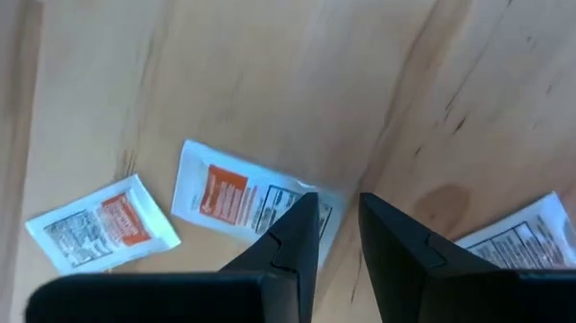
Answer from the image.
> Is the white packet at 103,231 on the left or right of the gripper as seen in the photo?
Left.
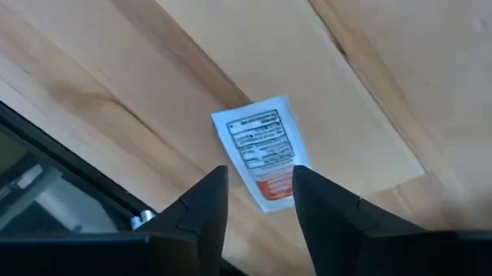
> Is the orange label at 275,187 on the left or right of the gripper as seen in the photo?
Right.
